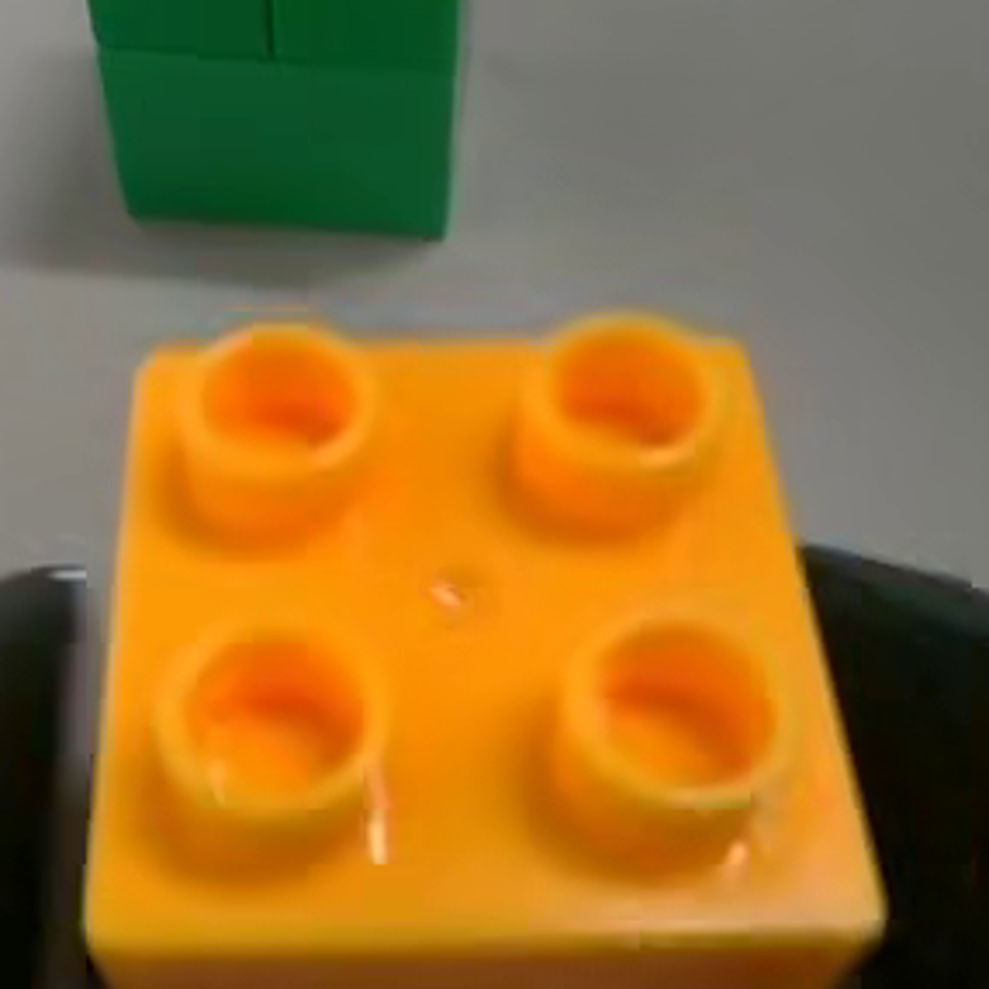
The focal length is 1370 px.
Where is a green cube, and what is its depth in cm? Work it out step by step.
Location: (281, 143)
Edge pixels: (111, 135), (450, 153)
Size in the image = sqrt((450 - 111)^2 + (153 - 135)^2) = 339 px
True size: about 2.9 cm
Distance = focal length * true size / size in the image = 1370 * 2.9 / 339 = 11.7 cm
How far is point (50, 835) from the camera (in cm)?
9.0
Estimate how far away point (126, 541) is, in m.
0.07
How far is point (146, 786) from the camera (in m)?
0.07
